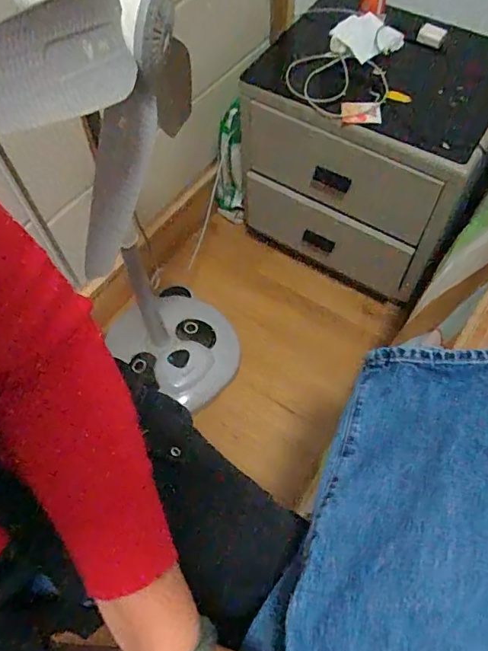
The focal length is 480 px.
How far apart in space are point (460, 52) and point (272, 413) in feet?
2.702

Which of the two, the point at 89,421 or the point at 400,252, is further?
the point at 400,252

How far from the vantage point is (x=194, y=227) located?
4.106 ft

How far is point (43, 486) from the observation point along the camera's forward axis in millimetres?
312

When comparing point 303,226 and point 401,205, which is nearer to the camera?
point 401,205

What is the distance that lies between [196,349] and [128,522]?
0.769m

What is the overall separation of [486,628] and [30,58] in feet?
1.715

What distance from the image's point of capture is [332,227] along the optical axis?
3.563 ft

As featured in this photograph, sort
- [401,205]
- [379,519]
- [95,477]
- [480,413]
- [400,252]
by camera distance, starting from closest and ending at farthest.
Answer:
[95,477] → [379,519] → [480,413] → [401,205] → [400,252]

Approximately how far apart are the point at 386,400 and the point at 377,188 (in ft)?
1.920

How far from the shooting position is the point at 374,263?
42.80 inches

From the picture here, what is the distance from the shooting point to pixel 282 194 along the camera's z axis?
1100 mm

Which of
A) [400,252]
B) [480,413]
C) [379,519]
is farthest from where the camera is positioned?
[400,252]

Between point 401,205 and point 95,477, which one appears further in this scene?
point 401,205

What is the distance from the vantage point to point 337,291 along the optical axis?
119.4 centimetres

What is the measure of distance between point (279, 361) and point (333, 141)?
1.614ft

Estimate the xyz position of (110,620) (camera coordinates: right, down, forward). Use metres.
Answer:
(-0.086, 0.189, 0.303)

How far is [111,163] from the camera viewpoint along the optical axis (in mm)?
528

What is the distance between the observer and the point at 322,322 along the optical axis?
1172mm

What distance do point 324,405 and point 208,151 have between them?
67.0 centimetres

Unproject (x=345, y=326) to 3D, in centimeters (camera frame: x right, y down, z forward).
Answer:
(24.9, 0.3, 115.9)

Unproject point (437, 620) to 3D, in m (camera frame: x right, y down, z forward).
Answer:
(0.142, 0.216, 0.335)

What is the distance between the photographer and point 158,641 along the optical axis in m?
0.288
